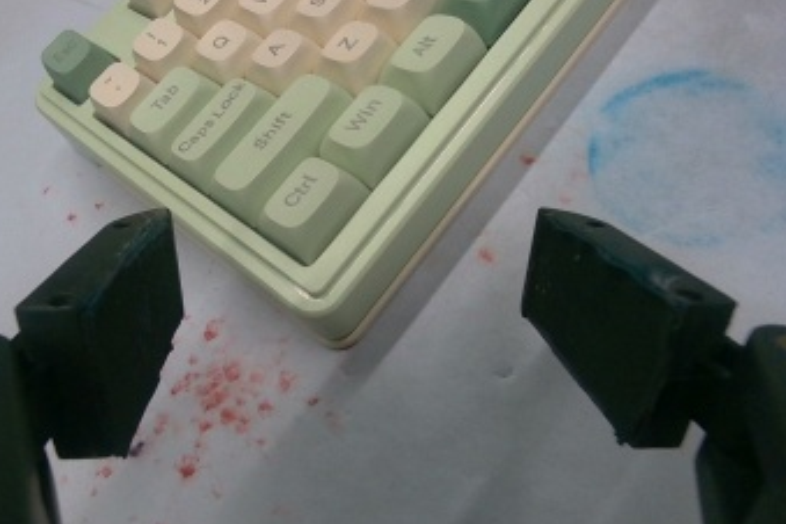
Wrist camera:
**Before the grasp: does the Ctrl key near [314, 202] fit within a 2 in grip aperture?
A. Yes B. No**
A. Yes

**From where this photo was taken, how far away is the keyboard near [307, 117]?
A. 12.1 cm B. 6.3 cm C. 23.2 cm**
A. 12.1 cm

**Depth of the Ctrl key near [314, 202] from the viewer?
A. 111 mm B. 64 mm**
A. 111 mm

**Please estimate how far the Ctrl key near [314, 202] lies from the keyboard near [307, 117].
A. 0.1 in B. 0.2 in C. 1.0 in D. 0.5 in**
C. 1.0 in

